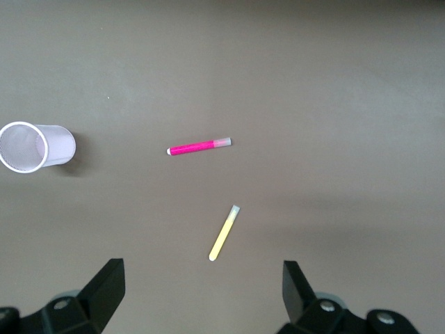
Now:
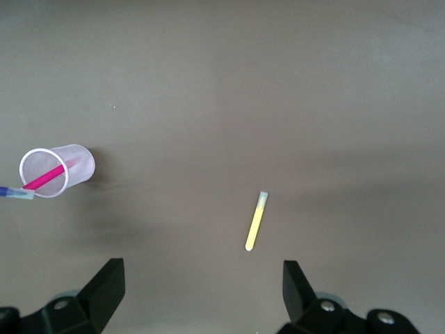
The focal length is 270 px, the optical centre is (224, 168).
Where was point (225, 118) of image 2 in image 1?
[213, 130]
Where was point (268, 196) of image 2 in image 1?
[239, 211]
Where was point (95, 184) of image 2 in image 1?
[71, 168]
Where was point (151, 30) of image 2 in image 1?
[160, 34]
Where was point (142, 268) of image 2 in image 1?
[101, 262]
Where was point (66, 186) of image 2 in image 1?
[42, 164]
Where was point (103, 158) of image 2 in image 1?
[85, 145]
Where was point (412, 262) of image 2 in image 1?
[359, 295]
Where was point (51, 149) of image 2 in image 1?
[36, 126]
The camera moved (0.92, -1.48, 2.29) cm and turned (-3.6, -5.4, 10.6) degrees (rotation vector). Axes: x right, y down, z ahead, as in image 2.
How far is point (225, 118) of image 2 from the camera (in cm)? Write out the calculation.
In image 1: (213, 130)
Lens distortion: small
Corrected for the turn = (213, 130) rotated by (3.6, 5.4, -10.6) degrees = (230, 113)
Disparity in x = 230 - 225 = 5 px, too small to triangulate
Estimated depth ≈ 53.3 cm
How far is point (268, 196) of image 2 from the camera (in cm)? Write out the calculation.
In image 1: (239, 211)
Lens distortion: small
Corrected for the turn = (239, 211) rotated by (3.6, 5.4, -10.6) degrees = (271, 188)
Disparity in y = 188 - 196 = -8 px, too small to triangulate
Estimated depth ≈ 55.9 cm
